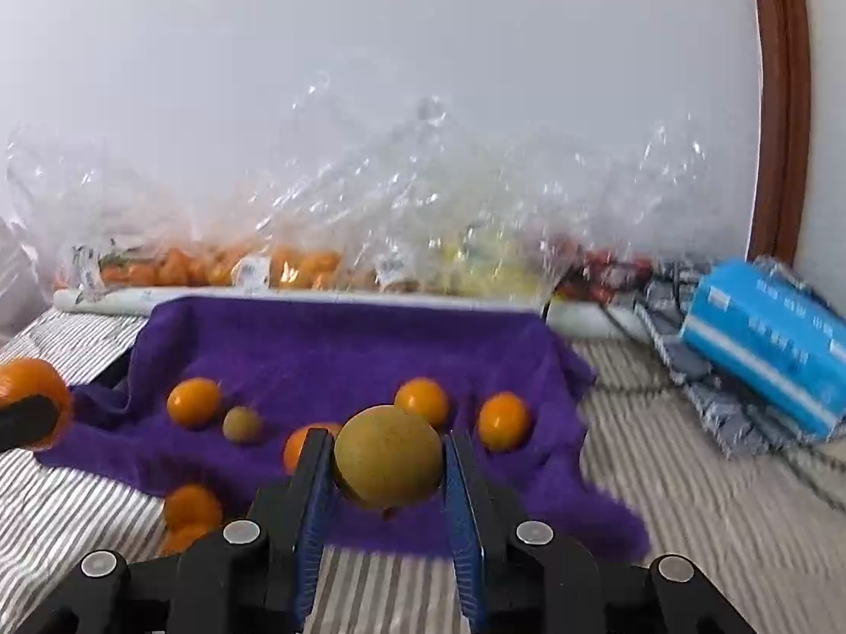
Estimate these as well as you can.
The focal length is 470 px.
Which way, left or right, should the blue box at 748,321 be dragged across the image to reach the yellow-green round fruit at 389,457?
left
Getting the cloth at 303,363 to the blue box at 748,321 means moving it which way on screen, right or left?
right
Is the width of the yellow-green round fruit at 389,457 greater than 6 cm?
Nope
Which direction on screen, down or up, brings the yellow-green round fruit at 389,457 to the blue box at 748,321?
up
